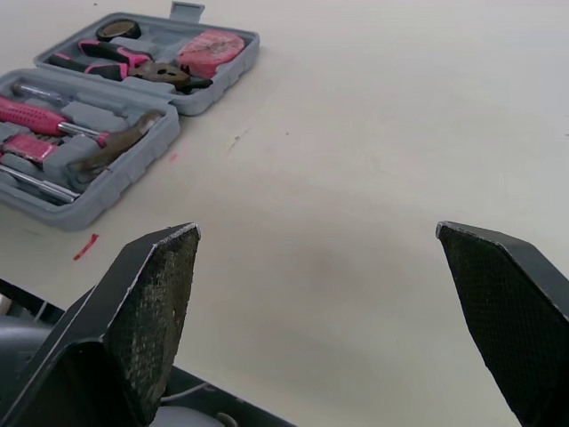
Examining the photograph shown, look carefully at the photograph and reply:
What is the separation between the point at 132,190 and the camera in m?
0.247

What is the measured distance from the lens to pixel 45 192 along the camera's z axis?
0.231m

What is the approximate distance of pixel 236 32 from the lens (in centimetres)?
34.5

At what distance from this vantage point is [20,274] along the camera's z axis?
207 millimetres

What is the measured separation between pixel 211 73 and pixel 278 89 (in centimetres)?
6.5

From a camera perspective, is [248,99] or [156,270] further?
[248,99]

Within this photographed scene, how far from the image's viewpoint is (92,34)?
37.1 centimetres

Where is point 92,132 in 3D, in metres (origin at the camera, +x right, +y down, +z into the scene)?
(-0.147, -0.062, 0.263)

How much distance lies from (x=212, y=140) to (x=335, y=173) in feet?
0.341

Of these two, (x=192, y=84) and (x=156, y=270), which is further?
(x=192, y=84)

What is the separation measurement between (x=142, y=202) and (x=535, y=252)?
0.228 metres

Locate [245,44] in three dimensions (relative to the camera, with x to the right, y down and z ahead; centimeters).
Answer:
(-3.8, -17.1, 34.5)

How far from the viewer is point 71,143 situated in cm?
25.5

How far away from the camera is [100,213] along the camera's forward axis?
0.769ft

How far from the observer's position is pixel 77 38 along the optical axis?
363 millimetres

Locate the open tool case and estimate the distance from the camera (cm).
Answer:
(111, 189), 22.8 cm

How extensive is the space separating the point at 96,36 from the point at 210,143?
22.2 cm

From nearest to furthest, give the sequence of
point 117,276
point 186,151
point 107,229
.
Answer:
point 117,276 < point 107,229 < point 186,151
